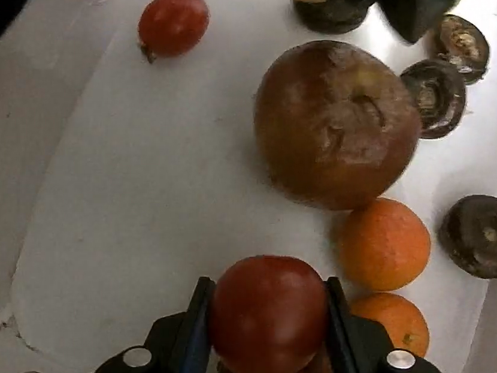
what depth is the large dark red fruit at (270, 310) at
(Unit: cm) 9.3 cm.
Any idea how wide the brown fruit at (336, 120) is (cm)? 6.3 cm.
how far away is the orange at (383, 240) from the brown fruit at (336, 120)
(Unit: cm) 5.5 cm.
